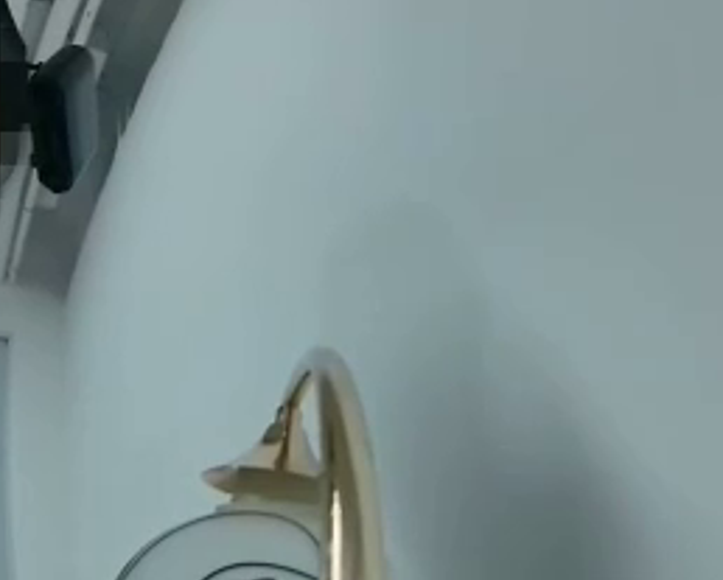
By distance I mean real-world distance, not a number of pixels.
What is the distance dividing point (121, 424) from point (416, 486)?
975mm

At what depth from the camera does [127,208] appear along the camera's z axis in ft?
4.244

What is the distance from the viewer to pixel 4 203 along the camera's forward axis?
5.058 ft

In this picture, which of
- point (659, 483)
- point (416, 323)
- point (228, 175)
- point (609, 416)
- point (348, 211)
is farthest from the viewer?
point (228, 175)

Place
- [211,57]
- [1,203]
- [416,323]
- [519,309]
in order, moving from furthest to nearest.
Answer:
1. [1,203]
2. [211,57]
3. [416,323]
4. [519,309]

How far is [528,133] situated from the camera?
39.4cm

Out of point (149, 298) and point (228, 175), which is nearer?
point (228, 175)

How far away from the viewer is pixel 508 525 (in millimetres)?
322

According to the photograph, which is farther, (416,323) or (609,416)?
(416,323)

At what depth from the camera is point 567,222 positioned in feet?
1.162

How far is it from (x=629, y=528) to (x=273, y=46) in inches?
34.57

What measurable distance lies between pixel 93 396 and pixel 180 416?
2.563 ft

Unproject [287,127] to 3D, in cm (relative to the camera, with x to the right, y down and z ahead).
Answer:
(-11.2, -26.4, 67.1)

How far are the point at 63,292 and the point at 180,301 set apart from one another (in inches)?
68.65

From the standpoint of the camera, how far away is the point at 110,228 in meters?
1.434

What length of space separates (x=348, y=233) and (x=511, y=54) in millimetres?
266

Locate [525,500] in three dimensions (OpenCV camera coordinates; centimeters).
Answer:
(14.2, 16.8, 32.1)

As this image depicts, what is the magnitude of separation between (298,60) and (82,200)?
200.5 centimetres

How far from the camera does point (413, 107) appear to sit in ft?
1.629

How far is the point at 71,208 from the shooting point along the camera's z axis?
2122mm

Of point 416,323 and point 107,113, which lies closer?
point 416,323

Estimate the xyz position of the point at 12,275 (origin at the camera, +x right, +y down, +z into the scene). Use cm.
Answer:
(-186.7, -15.5, 184.0)

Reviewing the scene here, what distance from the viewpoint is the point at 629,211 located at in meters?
0.321
